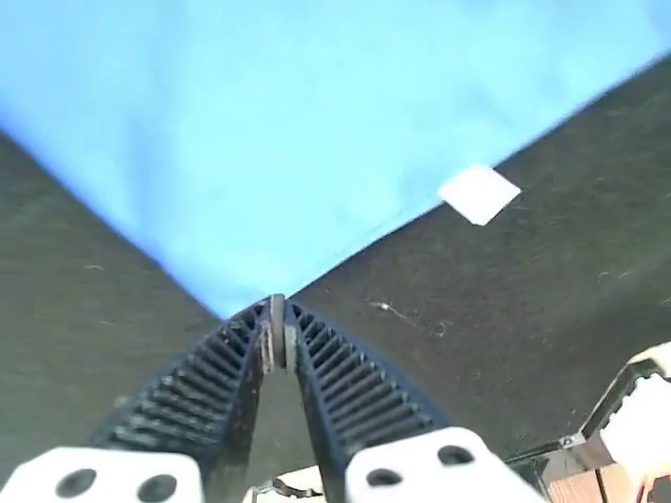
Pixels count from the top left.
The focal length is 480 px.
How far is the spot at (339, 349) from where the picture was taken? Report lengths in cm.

Around 10.8 centimeters.

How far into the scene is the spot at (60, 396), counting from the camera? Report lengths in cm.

Around 21.9 centimeters.

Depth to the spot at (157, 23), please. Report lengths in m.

Around 0.144 meters.

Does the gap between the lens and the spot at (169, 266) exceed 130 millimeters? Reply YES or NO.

YES.

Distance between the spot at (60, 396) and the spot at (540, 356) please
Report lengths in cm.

Around 22.6 centimeters.

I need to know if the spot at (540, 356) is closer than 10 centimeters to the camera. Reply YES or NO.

NO.

